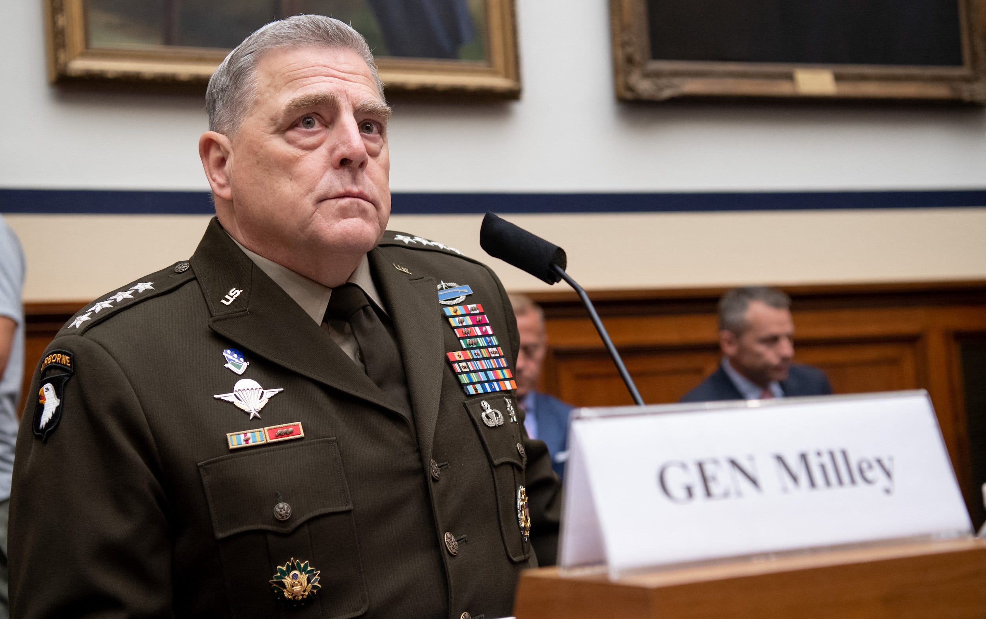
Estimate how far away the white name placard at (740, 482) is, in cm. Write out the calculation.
Edge pixels: (563, 492), (953, 471)
Physical size across the line of sight ≈ 29.8 cm
Size in pixels = √((953 − 563)² + (492 − 471)²) = 391 px
Focal length ≈ 2040 px
Distance from the camera = focal length × physical size / size in pixels = 2040 × 29.8 / 391 = 155.5 cm
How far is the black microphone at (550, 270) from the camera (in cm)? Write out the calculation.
Edge pixels: (480, 235), (643, 400)
Physical size across the line of sight ≈ 22.6 cm
Size in pixels = √((643 − 480)² + (400 − 235)²) = 232 px
Distance from the camera = focal length × physical size / size in pixels = 2040 × 22.6 / 232 = 198.7 cm
